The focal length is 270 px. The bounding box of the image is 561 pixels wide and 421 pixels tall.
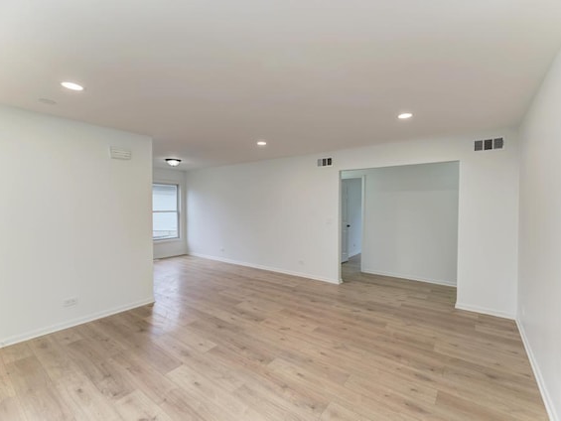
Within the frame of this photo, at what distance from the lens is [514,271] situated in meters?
3.39

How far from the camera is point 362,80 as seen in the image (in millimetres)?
2187

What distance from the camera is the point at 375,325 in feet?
11.0

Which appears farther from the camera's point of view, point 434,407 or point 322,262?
point 322,262

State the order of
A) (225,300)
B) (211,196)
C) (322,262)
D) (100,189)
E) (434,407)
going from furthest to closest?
1. (211,196)
2. (322,262)
3. (225,300)
4. (100,189)
5. (434,407)

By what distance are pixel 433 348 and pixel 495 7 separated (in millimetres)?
2937

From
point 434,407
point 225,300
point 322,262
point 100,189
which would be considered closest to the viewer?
point 434,407

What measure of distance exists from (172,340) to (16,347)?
1569 mm

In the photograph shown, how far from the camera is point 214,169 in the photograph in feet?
24.0

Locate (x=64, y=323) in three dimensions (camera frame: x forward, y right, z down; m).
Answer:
(3.33, -2.61, 1.36)

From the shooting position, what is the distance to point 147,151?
13.4 ft

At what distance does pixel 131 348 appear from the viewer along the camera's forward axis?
2847 millimetres

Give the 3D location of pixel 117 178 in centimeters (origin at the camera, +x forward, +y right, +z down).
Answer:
(379, -226, -45)

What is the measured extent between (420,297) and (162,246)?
655 centimetres

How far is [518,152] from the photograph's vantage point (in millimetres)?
3313

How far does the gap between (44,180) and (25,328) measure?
65.7 inches

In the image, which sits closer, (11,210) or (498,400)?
(498,400)

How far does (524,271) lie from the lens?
9.42 feet

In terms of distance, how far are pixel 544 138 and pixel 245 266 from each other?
18.9 ft

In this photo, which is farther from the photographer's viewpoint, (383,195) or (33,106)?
(383,195)

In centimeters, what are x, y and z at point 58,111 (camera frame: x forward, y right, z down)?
(308, -249, -111)

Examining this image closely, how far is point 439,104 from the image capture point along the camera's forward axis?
105 inches

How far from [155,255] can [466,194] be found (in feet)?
24.3
